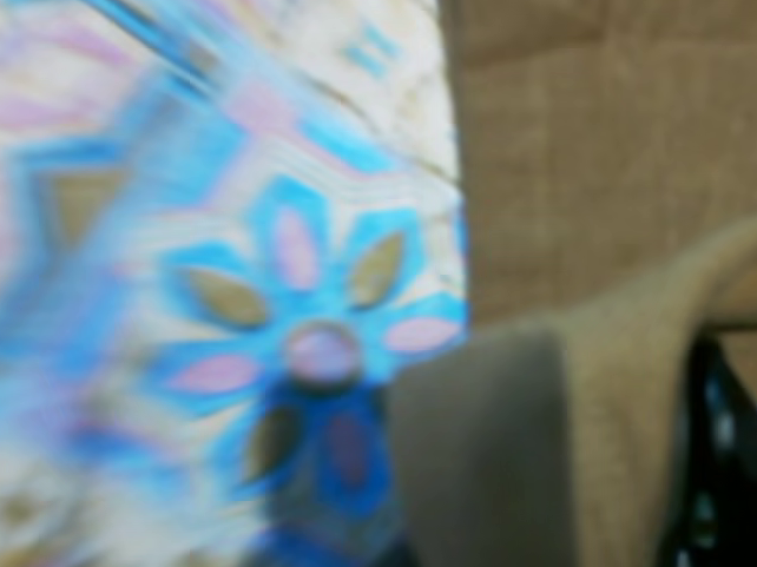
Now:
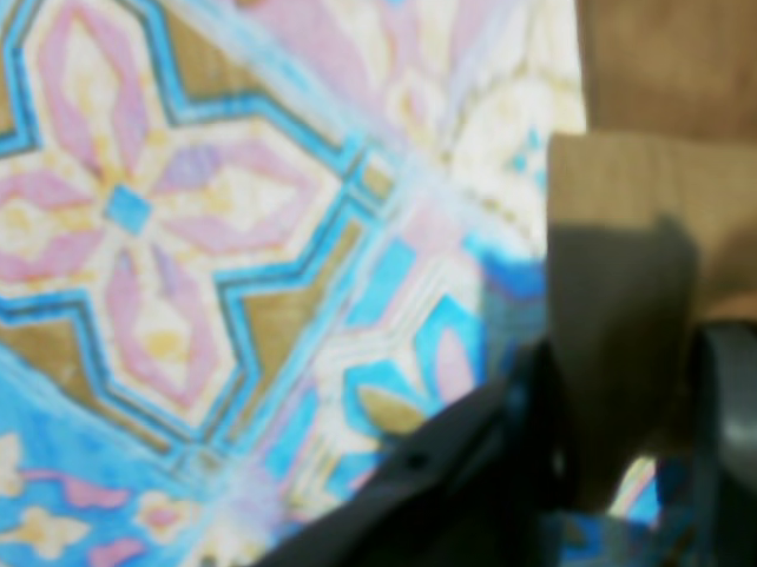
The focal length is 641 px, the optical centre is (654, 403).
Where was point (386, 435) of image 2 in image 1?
[213, 321]
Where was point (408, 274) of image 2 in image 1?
[233, 149]
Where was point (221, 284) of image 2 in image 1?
[13, 160]
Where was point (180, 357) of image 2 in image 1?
out of view
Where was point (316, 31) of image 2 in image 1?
out of view
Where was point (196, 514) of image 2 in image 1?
out of view
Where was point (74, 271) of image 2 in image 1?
out of view
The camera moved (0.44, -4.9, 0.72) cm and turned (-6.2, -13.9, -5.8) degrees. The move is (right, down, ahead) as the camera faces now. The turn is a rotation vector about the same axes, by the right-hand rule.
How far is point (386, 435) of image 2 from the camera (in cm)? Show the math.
Match in image 1: (213, 321)
Lens distortion: small
Without the rotation = (213, 321) rotated by (6.2, 13.9, 5.8) degrees = (418, 231)
Parallax in y = 231 - 435 = -204 px
Pixels from centre = 231 - 403 = -172 px
Depth = (focal length * move down - pixels from centre * move ahead) / parallax = (641 * (-4.9) - (-172) * 0.72) / (-204) = (-3140.9 - (-123.84)) / (-204) = -3017.06 / (-204) = 14.8 cm
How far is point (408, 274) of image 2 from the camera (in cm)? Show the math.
Match in image 1: (233, 149)
Lens distortion: small
Without the rotation = (233, 149) rotated by (6.2, 13.9, 5.8) degrees = (442, 68)
Parallax in y = 68 - 274 = -206 px
Pixels from centre = 68 - 403 = -335 px
Depth = (focal length * move down - pixels from centre * move ahead) / parallax = (641 * (-4.9) - (-335) * 0.72) / (-206) = (-3140.9 - (-241.2)) / (-206) = -2899.7 / (-206) = 14.1 cm
